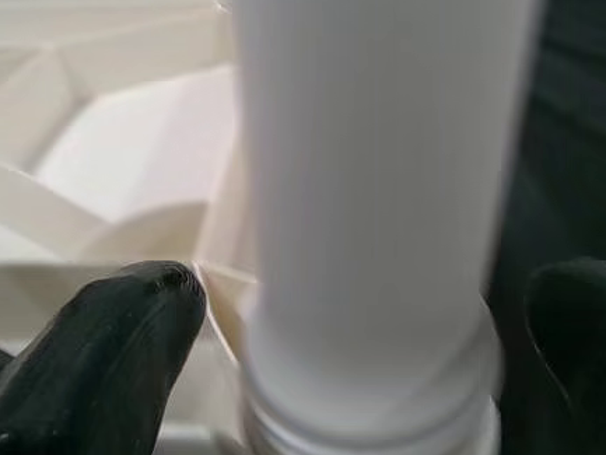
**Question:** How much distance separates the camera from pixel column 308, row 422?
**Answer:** Pixel column 308, row 422 is at a depth of 9.3 cm.

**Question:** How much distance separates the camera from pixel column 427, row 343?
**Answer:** Pixel column 427, row 343 is at a depth of 8.9 cm.

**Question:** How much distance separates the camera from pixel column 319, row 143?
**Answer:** Pixel column 319, row 143 is at a depth of 6.8 cm.

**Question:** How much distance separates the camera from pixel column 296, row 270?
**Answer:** Pixel column 296, row 270 is at a depth of 8.2 cm.

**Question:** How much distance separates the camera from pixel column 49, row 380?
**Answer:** Pixel column 49, row 380 is at a depth of 6.2 cm.

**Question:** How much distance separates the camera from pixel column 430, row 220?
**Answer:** Pixel column 430, row 220 is at a depth of 7.8 cm.

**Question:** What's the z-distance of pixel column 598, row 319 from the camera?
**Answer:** Looking through the camera, pixel column 598, row 319 is about 7.9 cm away.

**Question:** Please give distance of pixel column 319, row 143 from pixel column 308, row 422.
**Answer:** Going straight from pixel column 319, row 143 to pixel column 308, row 422 covers 4.9 cm.

